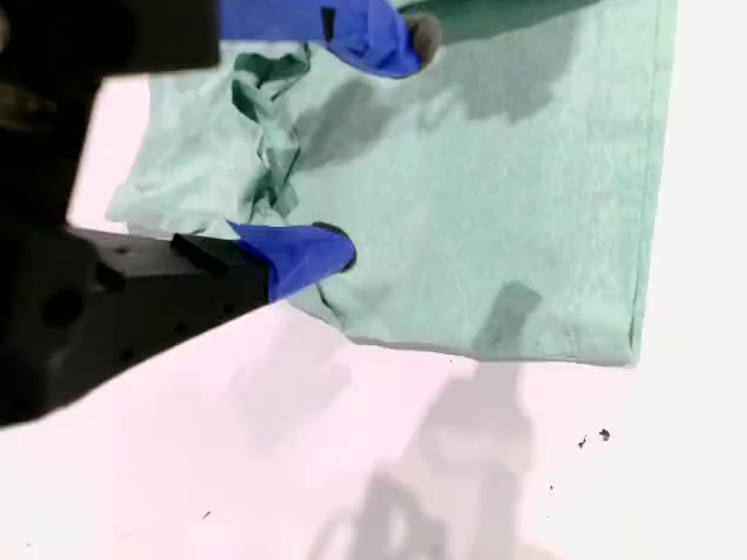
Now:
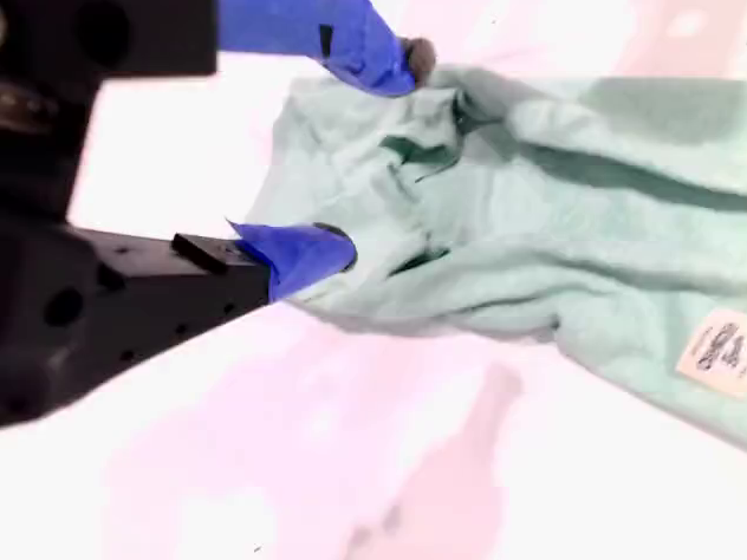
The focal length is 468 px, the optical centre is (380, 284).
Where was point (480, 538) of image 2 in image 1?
[401, 477]
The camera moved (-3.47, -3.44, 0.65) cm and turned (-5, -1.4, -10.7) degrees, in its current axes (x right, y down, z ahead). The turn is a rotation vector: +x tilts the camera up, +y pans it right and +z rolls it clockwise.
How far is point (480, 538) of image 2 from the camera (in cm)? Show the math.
Match in image 1: (401, 477)
Lens distortion: small
Without the rotation = (401, 477) rotated by (5, 1.4, 10.7) degrees = (380, 433)
Disparity in y = 433 - 538 = -105 px
Pixels from centre = 433 - 284 = 149 px
Depth = (focal length * move down - pixels from centre * move ahead) / disparity = (468 * (-3.44) - 149 * 0.65) / (-105) = (-1609.92 - 96.85) / (-105) = -1706.77 / (-105) = 16.3 cm
